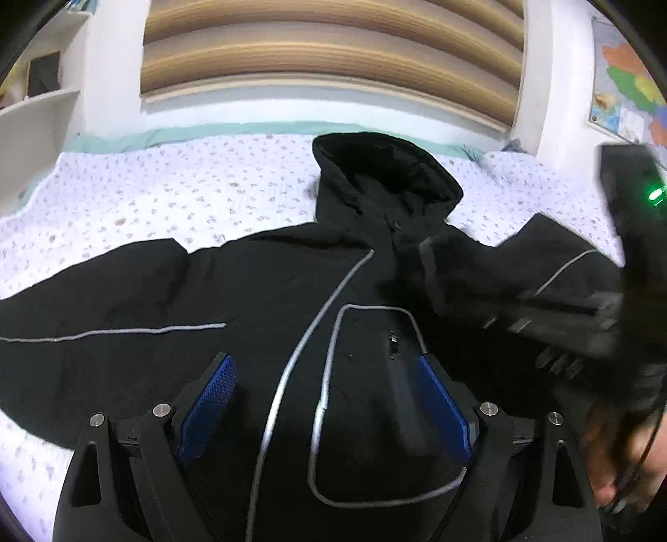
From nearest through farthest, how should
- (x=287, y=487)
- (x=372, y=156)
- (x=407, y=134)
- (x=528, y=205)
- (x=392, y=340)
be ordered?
(x=287, y=487), (x=392, y=340), (x=372, y=156), (x=528, y=205), (x=407, y=134)

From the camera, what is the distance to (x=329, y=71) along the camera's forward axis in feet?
1.855

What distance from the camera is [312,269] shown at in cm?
25.7

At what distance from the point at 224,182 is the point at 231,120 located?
0.449 metres

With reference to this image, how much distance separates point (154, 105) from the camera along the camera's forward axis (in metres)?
0.515

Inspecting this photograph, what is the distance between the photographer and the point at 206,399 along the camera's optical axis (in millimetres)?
78

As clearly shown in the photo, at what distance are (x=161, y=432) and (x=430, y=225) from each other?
0.379 meters

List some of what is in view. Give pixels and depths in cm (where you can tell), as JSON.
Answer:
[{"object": "map poster", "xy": [625, 84]}, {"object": "striped wooden headboard", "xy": [334, 54]}, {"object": "black hooded jacket", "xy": [267, 292], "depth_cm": 22.3}]

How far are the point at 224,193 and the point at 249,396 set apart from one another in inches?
11.73

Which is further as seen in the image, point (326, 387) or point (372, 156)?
point (372, 156)

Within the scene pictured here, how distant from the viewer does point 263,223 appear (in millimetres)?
305

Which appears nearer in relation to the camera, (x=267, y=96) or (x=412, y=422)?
(x=412, y=422)

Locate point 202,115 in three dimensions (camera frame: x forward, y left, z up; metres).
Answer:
(0.587, 0.383, 0.514)

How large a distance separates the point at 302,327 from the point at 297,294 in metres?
0.035

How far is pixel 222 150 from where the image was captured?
45.6cm

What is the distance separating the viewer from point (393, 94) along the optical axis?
644 mm

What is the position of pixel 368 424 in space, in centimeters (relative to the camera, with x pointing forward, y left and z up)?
(15.6, -2.6, -9.4)

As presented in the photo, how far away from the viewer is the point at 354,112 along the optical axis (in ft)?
2.255
